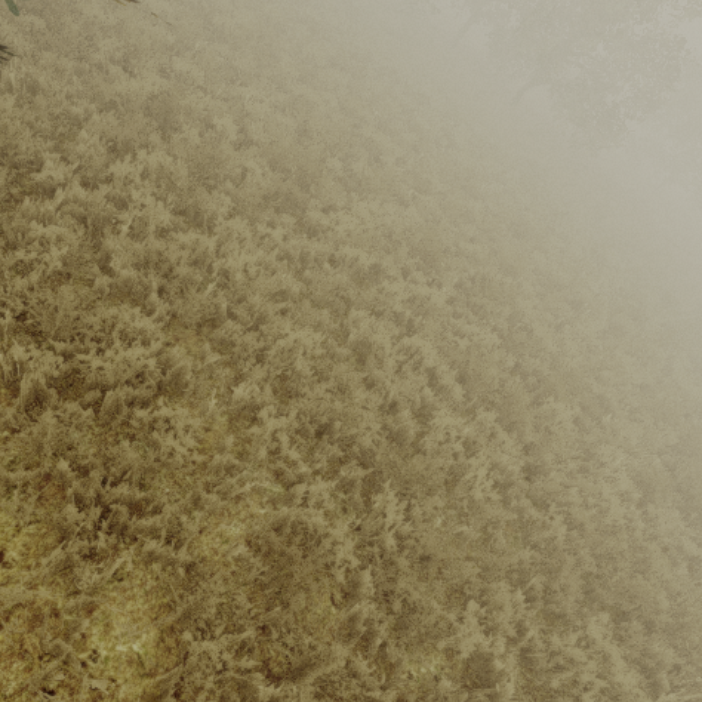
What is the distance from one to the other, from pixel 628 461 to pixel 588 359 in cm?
275

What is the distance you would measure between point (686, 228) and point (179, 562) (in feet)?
110

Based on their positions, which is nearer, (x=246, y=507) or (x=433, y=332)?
(x=246, y=507)

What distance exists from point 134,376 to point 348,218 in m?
4.24

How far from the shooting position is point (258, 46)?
1070 cm

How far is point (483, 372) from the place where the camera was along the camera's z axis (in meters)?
6.78

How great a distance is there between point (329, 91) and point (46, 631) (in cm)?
1173

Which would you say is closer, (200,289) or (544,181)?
(200,289)

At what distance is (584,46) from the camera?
17717mm

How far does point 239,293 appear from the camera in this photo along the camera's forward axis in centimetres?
556

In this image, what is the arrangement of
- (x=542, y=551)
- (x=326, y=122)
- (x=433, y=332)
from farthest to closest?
1. (x=326, y=122)
2. (x=433, y=332)
3. (x=542, y=551)

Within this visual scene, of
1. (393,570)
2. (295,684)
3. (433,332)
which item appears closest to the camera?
(295,684)

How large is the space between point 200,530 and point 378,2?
27.3 metres

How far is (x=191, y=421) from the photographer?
388 cm

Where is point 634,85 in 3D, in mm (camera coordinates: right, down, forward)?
(12809, -12019, 20250)

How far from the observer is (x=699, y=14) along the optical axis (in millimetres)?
16470

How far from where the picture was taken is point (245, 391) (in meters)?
4.85

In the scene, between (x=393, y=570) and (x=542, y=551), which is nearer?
(x=393, y=570)

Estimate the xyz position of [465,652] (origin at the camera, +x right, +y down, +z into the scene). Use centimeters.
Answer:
(93, 241, 402)

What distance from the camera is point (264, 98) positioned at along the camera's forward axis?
9222mm

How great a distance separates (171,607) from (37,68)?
654 centimetres

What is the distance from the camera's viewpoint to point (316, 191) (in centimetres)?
784

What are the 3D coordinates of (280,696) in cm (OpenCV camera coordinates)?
(-48, 237, 349)
